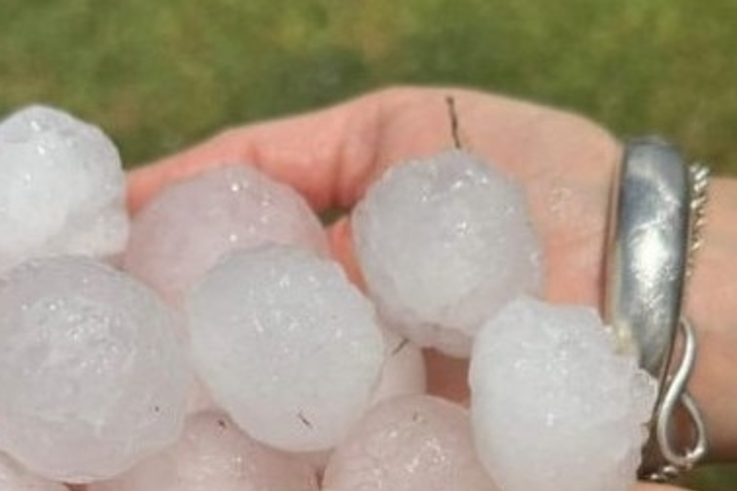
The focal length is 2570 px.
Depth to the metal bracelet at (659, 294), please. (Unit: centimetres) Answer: about 45.6 centimetres
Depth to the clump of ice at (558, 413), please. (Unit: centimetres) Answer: about 42.9 centimetres
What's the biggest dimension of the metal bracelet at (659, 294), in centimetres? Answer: about 6.1 centimetres
